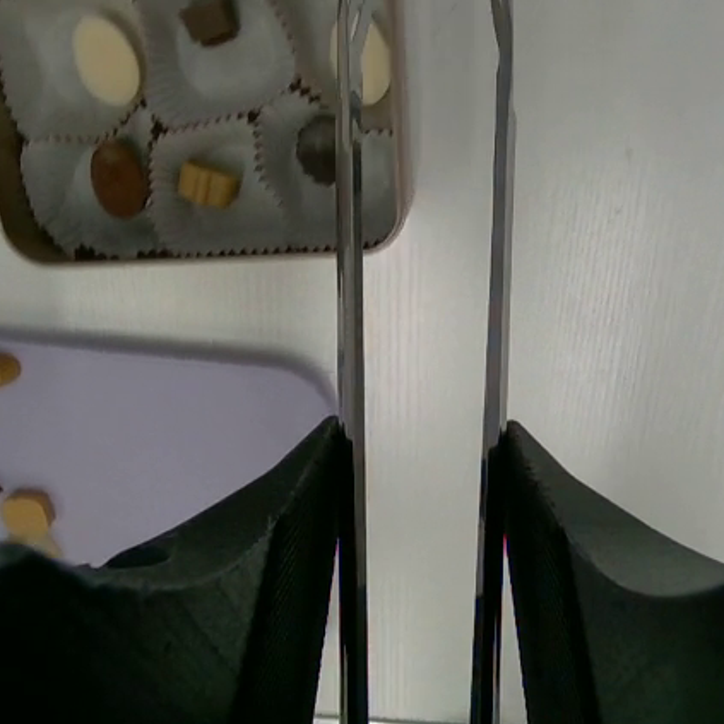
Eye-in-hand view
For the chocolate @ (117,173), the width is 27 mm.
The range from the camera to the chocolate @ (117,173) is 323 mm.
